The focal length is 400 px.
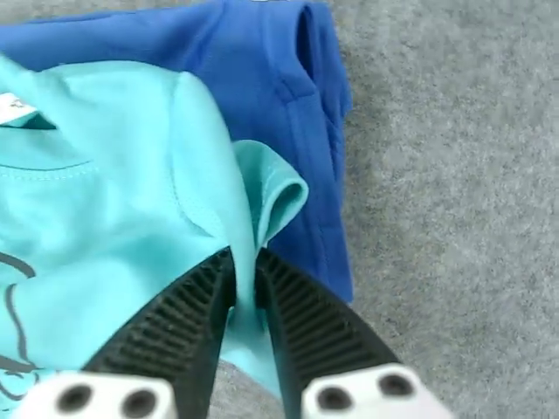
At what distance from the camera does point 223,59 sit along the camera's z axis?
172mm

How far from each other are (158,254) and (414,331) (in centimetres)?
17.1

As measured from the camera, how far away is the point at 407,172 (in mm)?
231

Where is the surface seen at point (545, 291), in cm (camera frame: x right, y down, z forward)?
(17.0, 5.5, 24.9)

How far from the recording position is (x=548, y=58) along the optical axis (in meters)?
0.224

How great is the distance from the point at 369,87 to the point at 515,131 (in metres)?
0.090

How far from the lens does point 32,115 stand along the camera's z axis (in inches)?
6.61

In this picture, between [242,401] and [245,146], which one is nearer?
[245,146]

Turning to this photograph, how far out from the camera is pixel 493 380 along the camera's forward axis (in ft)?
0.845

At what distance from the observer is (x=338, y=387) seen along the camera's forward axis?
0.251ft

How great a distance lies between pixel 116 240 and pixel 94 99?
0.188 feet

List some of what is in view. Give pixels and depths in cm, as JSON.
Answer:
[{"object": "blue shirt", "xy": [252, 61], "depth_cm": 16.7}]

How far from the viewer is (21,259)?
0.178 meters

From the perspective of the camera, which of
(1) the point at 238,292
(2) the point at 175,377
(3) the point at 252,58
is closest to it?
(2) the point at 175,377

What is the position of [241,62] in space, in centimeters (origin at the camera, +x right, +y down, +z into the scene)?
(-1.4, -6.0, 16.9)

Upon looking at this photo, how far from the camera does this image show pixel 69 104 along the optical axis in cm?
15.0

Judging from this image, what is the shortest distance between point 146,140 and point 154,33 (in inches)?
2.08

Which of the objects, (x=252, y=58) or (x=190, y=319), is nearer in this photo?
(x=190, y=319)
